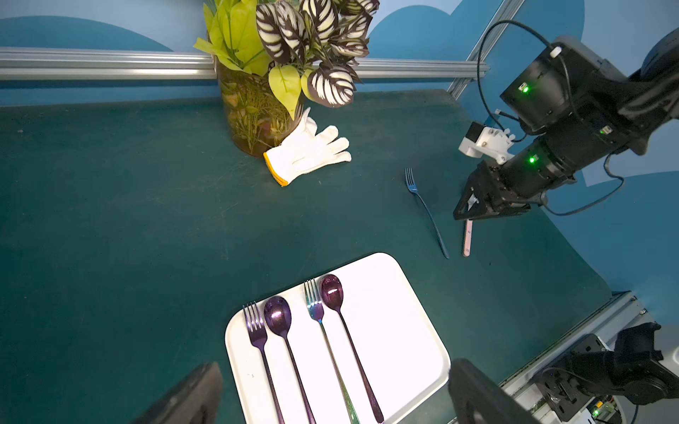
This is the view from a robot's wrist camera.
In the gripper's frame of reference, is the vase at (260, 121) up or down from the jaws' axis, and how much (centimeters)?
5.6 cm up
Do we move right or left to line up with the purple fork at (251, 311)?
left
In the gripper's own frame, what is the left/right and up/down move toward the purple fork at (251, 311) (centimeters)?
12.2 cm to the left / 16.9 cm down
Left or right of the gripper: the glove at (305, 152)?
left
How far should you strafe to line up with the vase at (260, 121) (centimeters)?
13.0 cm to the left
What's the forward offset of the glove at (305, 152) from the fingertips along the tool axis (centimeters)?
43.2 cm
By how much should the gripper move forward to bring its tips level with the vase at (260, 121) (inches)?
15.2 in
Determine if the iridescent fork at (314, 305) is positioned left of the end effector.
yes
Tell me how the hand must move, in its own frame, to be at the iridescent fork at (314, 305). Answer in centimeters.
3.2 cm to the left / 18.1 cm down / 21.9 cm forward
